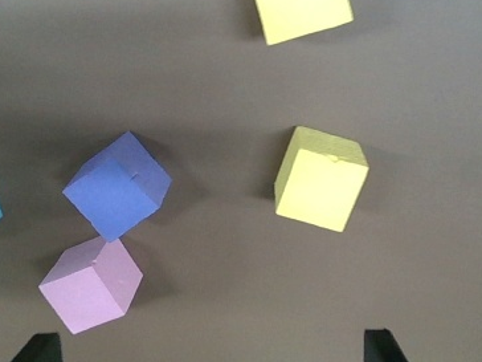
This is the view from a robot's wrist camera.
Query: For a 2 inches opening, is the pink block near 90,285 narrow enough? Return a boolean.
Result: False
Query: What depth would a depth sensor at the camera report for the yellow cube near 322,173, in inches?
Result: Approximately 16.2 inches.
